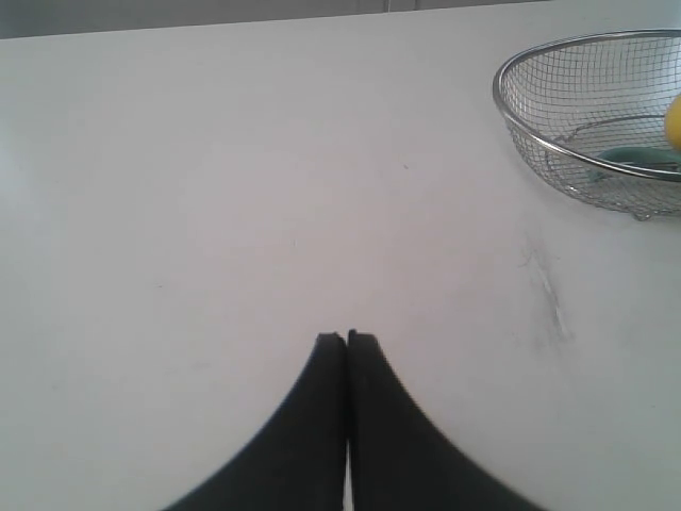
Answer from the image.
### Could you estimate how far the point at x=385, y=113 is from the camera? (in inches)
19 in from the camera.

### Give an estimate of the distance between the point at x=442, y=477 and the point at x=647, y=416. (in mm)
That's roughly 237 mm.

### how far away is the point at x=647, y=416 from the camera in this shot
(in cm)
Somewhere near 25 cm.

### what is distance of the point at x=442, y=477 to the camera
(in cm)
That's 7 cm.

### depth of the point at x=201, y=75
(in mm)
The depth is 552 mm.

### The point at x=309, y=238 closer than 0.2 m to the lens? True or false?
false

